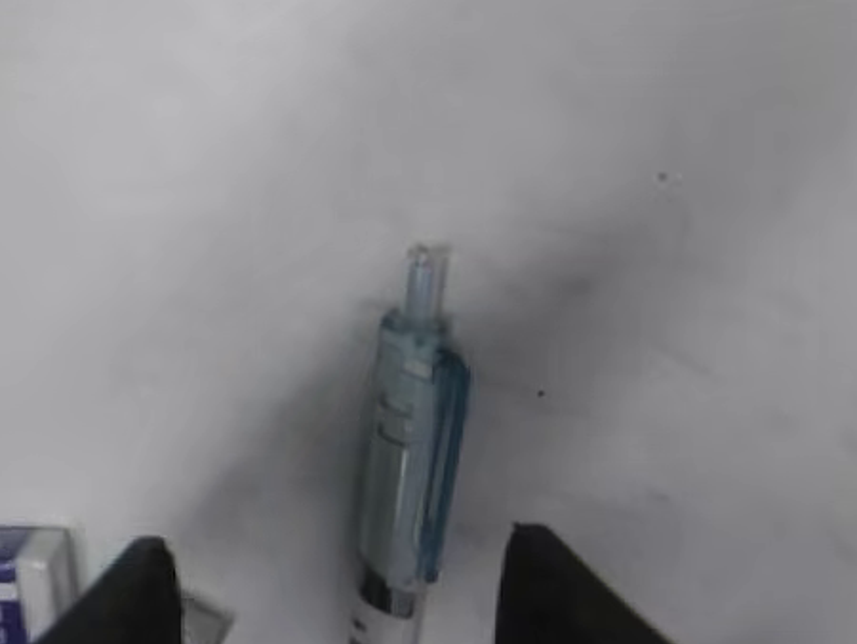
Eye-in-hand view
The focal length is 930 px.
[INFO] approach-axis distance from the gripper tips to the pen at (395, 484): 1.3 inches
